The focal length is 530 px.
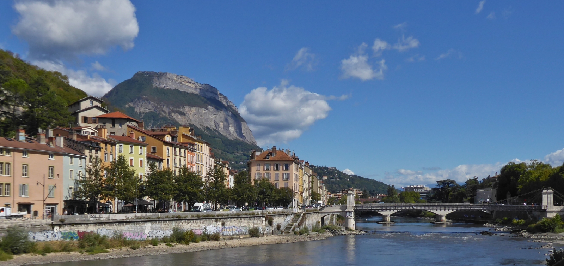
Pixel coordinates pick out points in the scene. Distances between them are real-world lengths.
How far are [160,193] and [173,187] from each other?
8.43ft

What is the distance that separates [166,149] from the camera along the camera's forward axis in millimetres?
79812

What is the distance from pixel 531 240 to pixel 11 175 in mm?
61349

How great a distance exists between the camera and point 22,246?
4075 cm

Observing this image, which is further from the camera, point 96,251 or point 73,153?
point 73,153

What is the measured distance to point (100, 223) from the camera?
48.0 m

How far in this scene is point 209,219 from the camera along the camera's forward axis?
193 ft

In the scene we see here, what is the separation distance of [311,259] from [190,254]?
11329 millimetres

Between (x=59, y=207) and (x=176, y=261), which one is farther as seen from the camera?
(x=59, y=207)

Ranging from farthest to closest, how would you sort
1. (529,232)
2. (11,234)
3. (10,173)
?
(529,232), (10,173), (11,234)

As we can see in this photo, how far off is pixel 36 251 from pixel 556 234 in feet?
214

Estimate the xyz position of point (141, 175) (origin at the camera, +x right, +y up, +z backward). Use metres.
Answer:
(-18.74, -5.64, -70.62)

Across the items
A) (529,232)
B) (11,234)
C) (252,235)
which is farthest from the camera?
(529,232)

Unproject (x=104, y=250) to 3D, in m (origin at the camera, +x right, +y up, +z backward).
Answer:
(-15.46, -10.20, -46.00)

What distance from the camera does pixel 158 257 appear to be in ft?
154

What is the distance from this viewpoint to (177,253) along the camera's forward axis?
164 feet

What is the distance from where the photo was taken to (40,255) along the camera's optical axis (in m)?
41.6

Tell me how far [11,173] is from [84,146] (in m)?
12.7

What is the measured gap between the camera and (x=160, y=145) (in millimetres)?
78500

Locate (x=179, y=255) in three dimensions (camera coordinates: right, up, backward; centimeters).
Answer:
(-940, -1122, -4841)

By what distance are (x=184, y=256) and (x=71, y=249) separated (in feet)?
32.0

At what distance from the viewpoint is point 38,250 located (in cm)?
4197

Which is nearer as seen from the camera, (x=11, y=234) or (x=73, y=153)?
(x=11, y=234)
